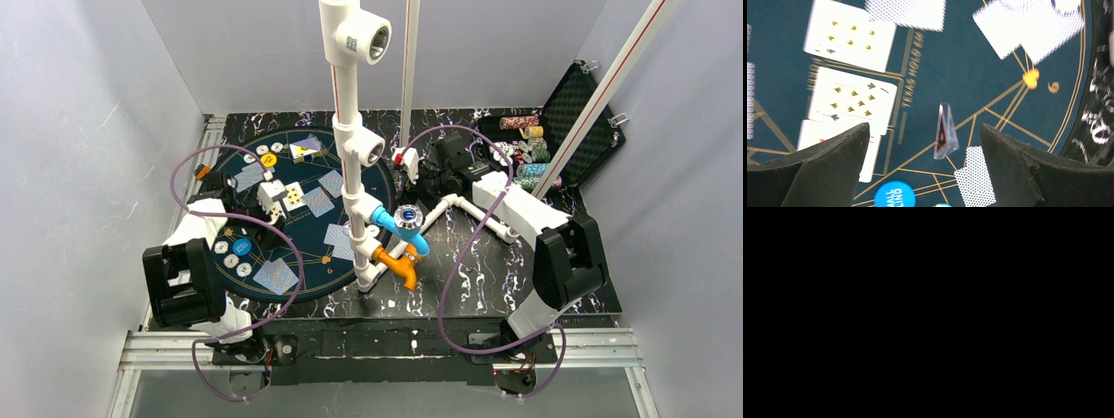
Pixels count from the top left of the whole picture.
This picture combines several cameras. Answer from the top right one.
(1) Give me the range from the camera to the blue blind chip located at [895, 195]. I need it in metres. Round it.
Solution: Maybe 0.23 m.
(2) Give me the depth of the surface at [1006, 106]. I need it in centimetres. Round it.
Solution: Depth: 24 cm.
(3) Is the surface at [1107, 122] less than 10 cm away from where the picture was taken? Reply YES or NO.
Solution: NO.
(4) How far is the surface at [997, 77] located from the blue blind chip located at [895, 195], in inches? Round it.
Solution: About 8 in, straight-line.
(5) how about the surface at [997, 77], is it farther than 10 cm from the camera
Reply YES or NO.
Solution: YES.
